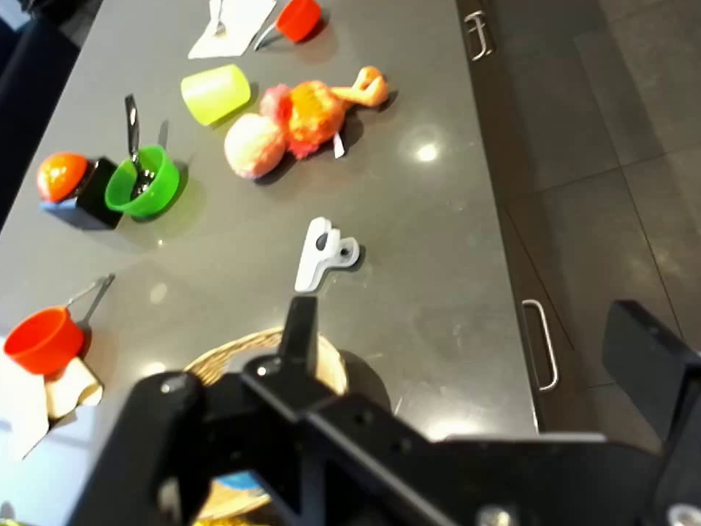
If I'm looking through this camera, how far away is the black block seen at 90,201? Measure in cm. 80.8 cm.
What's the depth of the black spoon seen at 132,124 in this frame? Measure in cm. 85.9 cm.
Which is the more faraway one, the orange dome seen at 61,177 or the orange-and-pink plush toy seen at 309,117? The orange dome.
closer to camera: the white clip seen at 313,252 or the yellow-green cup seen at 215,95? The white clip.
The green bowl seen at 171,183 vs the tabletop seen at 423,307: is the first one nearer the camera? No.
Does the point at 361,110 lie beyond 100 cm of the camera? No.
